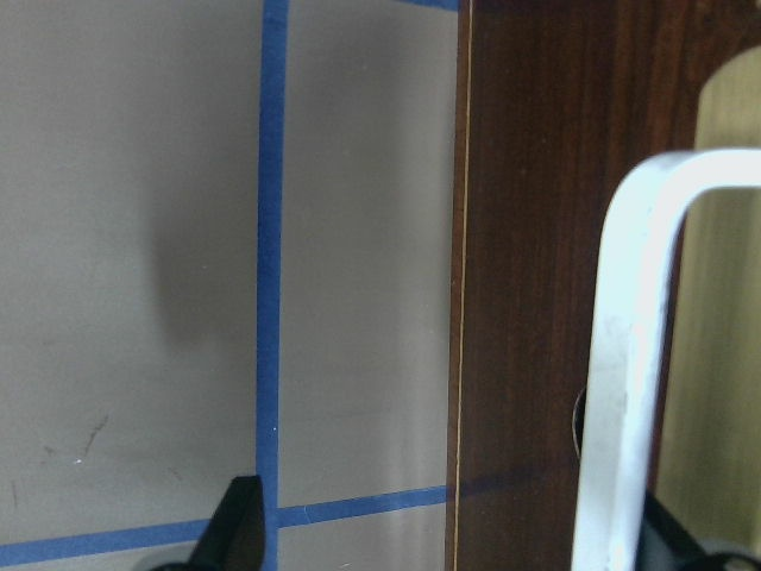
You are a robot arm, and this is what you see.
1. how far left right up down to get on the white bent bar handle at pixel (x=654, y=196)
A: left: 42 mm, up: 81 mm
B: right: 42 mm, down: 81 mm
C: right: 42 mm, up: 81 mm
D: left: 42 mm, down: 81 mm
C: right: 42 mm, up: 81 mm
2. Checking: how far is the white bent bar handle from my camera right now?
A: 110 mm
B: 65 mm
A: 110 mm
